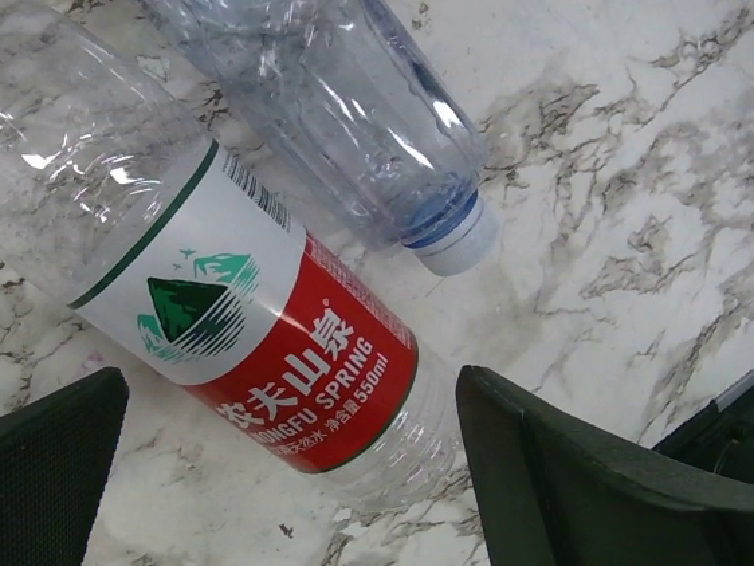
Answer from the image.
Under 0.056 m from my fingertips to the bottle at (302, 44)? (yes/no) No
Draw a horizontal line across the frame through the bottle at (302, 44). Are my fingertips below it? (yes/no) Yes
